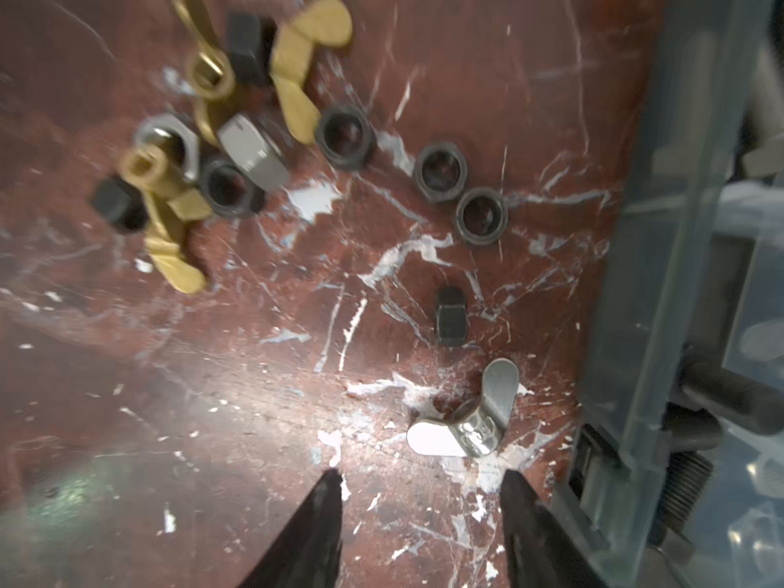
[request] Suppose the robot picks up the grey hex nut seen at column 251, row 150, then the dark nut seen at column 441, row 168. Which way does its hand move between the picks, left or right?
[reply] right
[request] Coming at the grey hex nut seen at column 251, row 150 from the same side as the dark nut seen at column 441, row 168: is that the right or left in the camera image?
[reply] right
